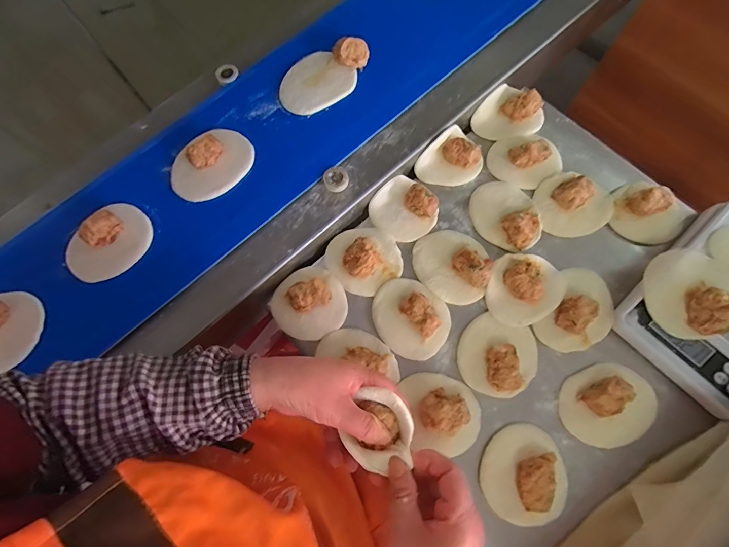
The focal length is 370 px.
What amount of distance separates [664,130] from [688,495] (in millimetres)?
799

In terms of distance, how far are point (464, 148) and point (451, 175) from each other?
3.7 centimetres

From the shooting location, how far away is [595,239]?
18.84 inches

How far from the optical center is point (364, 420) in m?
0.30

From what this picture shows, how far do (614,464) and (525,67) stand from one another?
52.1cm

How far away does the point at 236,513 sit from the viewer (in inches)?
10.22

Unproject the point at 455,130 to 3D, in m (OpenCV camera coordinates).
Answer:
(0.122, -0.193, 0.498)

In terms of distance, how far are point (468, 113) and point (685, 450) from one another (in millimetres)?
468

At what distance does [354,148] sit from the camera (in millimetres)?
472

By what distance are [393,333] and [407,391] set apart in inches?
2.61

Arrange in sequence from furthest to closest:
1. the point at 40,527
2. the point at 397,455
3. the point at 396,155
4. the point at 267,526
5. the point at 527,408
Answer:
the point at 396,155 > the point at 527,408 > the point at 397,455 > the point at 267,526 > the point at 40,527

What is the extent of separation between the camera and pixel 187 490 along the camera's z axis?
245 mm

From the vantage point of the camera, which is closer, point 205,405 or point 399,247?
point 205,405

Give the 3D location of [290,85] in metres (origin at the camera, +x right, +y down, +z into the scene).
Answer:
(-0.101, -0.256, 0.498)

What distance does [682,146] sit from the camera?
2.716 ft

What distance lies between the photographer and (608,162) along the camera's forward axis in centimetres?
50.6

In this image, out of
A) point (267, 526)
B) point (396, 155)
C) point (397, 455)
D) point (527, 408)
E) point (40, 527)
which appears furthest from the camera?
point (396, 155)

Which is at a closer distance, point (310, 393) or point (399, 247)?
point (310, 393)

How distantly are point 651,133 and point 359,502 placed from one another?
0.97 meters

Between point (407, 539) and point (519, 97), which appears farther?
point (519, 97)

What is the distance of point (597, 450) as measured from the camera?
0.40m

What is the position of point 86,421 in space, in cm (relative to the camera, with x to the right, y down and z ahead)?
(-20.5, 10.8, 26.6)

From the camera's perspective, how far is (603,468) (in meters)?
0.40
